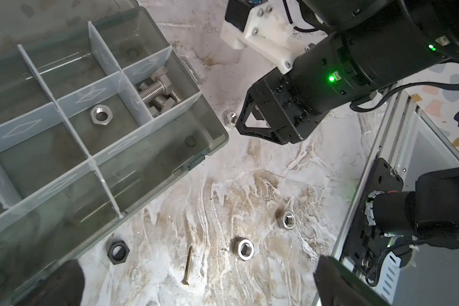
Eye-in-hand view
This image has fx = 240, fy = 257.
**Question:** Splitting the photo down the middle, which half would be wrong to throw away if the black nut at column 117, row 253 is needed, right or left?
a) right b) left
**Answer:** b

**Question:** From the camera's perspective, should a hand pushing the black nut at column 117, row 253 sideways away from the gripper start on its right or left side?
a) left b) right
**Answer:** b

